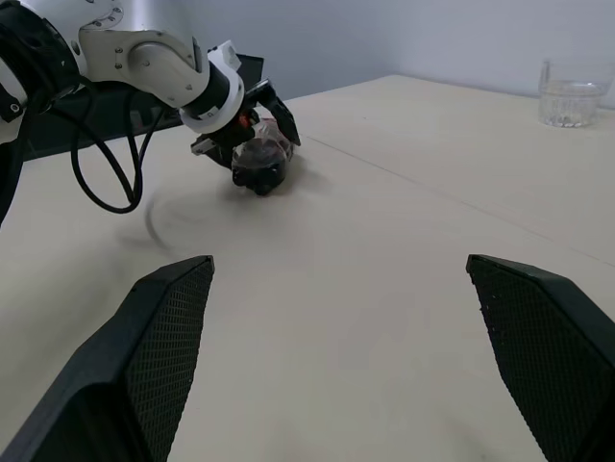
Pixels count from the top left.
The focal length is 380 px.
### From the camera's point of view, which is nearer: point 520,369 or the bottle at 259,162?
point 520,369

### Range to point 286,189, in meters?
0.435 meters

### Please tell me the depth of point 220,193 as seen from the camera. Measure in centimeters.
43.4 centimeters

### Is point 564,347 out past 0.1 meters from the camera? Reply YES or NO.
NO

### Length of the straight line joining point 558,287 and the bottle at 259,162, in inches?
14.2 inches

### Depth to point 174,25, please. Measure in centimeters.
28.2 centimeters

